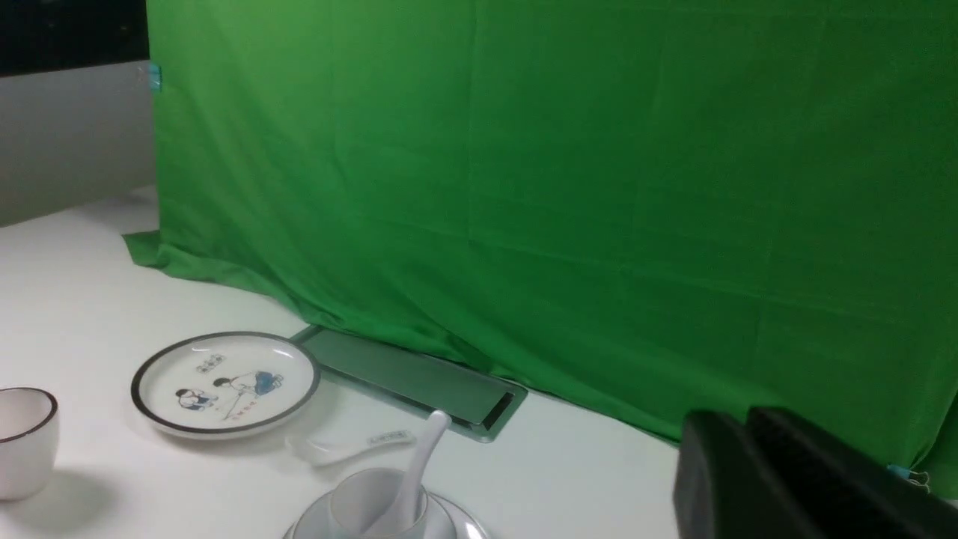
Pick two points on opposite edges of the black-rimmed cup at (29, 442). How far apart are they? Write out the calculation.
Actual span ≈ 9.2 cm
Opposite edges: (29, 388), (29, 495)
Span in pixels = 495 - 388 = 107 px
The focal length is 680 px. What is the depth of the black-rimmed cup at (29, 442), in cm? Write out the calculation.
Depth = focal length * actual span / span in pixels = 680 * 9.2 / 107 = 58.5 cm
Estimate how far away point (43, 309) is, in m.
0.867
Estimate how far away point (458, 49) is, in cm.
72.9
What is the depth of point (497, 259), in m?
0.792
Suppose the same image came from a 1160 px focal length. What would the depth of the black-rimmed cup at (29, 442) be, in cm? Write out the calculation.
Depth = focal length * actual span / span in pixels = 1160 * 9.2 / 107 = 99.7 cm
